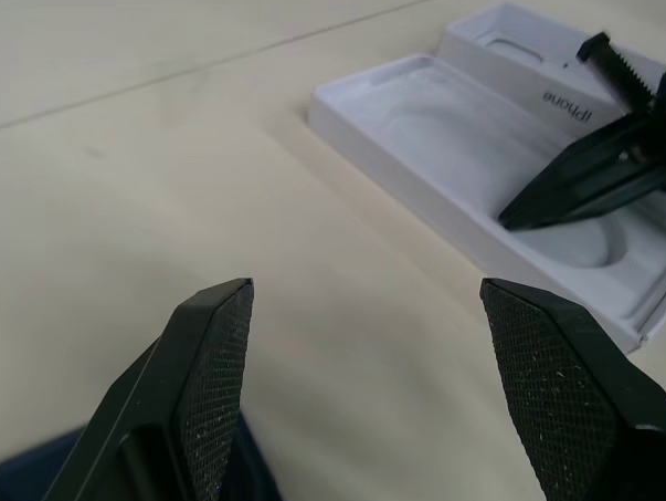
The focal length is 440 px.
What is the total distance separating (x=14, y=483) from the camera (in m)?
0.10

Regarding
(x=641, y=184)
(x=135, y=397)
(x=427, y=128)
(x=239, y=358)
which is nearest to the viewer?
(x=135, y=397)

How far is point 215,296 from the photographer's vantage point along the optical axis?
0.277 ft

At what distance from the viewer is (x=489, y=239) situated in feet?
0.59

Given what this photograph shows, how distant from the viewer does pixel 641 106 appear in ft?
0.60

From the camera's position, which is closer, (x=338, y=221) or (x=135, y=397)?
(x=135, y=397)

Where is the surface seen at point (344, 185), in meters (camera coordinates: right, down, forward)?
(0.005, -0.031, 0.205)

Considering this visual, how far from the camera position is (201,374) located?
66 mm

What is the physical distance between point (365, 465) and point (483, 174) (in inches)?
6.16

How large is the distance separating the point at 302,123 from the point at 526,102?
14.4 cm

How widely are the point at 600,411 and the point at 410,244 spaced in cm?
12.8

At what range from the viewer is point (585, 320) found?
0.07 m

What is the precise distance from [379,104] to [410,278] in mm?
122

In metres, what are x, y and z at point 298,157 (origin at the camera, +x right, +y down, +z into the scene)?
(-0.017, -0.045, 0.214)

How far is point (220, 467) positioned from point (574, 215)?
16.6 cm

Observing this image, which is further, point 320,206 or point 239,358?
point 320,206

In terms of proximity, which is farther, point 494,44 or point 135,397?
point 494,44

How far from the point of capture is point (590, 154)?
178 millimetres

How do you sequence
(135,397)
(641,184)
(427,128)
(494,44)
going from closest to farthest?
(135,397) → (641,184) → (427,128) → (494,44)

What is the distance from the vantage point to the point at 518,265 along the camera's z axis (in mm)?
175

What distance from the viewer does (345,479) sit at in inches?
4.64

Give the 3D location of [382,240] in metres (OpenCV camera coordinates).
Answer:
(0.021, -0.004, 0.185)
